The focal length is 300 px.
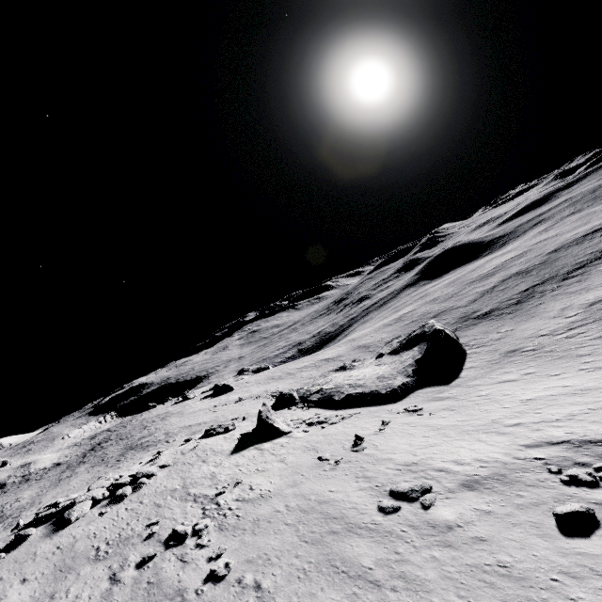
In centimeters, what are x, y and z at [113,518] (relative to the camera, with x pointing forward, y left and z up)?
(1811, 1129, -1310)

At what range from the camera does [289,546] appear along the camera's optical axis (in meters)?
13.4

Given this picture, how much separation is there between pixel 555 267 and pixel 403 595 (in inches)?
2677

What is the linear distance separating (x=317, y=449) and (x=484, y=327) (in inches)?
1592

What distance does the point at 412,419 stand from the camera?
2552 cm

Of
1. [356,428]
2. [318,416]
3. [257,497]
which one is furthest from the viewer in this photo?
[318,416]

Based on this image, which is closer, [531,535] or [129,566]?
[531,535]

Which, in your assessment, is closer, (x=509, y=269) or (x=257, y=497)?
(x=257, y=497)

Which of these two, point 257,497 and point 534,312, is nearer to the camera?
point 257,497

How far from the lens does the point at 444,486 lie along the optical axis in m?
14.9

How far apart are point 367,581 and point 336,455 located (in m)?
10.3

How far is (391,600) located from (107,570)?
13.3 m

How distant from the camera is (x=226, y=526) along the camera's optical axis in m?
15.8

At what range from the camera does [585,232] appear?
67188mm

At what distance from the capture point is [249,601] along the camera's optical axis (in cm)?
1112

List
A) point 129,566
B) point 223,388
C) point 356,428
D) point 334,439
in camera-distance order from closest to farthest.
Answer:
point 129,566
point 334,439
point 356,428
point 223,388

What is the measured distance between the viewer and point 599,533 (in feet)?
34.2

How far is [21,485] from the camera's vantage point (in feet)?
190

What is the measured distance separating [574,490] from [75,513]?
87.3ft

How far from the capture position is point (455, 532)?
39.0 feet

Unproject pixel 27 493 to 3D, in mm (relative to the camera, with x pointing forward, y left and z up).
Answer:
(48375, 43915, -30915)

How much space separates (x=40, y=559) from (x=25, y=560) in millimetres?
903

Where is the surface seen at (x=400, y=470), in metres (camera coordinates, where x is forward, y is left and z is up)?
(17.22, -5.68, -9.71)
